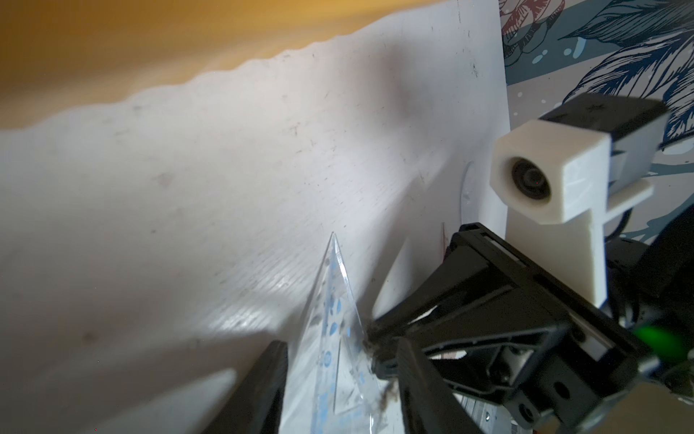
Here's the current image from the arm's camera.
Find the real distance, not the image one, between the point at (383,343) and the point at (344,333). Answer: ~23 mm
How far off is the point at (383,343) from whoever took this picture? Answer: ~131 mm
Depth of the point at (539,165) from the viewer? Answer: ~86 mm
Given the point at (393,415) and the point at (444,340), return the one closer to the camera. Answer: the point at (444,340)
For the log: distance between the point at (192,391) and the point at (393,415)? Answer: ~138 mm
